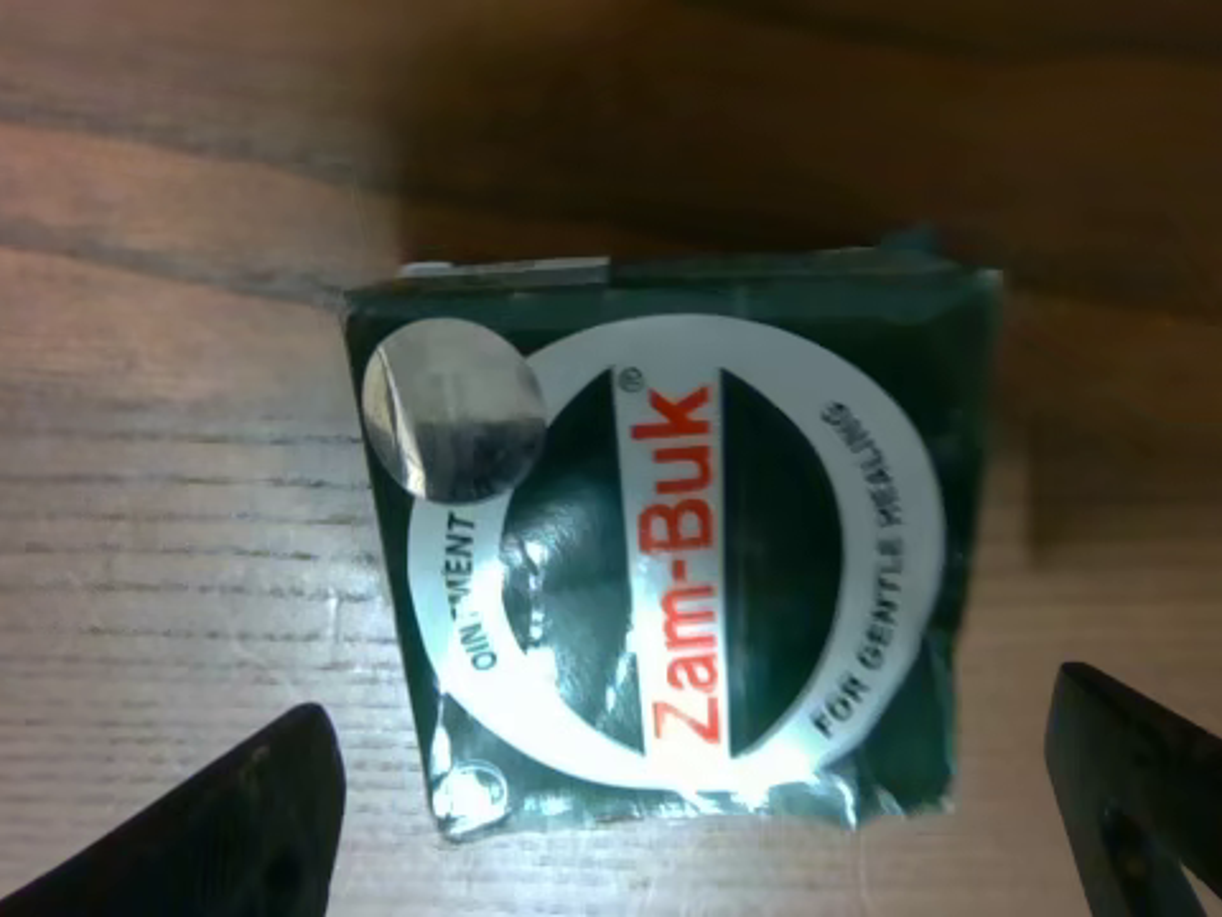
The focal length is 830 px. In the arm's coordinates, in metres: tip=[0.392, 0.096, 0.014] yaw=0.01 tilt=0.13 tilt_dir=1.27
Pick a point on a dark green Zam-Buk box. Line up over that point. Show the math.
Dark green Zam-Buk box: at (673, 434)
Where the gripper would land: (667, 758)
Error right in the image ≈ -0.001 m
Error up in the image ≈ 0.041 m
Image right, in the arm's axes = (cos(yaw), sin(yaw)) = (cos(0.01), sin(0.01)) = (1.000, 0.010)
Image up, in the arm's axes = (-sin(yaw), cos(yaw)) = (-0.010, 1.000)
Move = error right × image right + error up × image up = -0.001 × (1.000, 0.010) + 0.041 × (-0.010, 1.000) = (-0.001, 0.041) m
Target = tip + move = (0.392, 0.096) + (-0.001, 0.041) = (0.391, 0.137) m
Length of the move = √((-0.001)² + 0.041²) = 0.041 m
Lined up before the move (within 0.02 m)? 0.041 ≥ 0.02, so no
